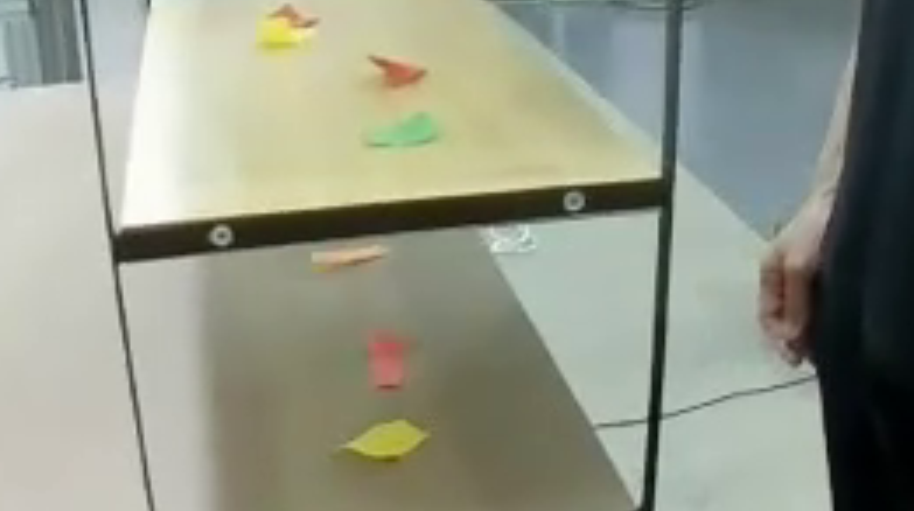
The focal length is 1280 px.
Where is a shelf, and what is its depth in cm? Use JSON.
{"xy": [386, 176], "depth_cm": 44.8}
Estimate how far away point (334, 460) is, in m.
0.580
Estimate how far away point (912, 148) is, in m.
0.660
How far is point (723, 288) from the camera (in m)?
2.316
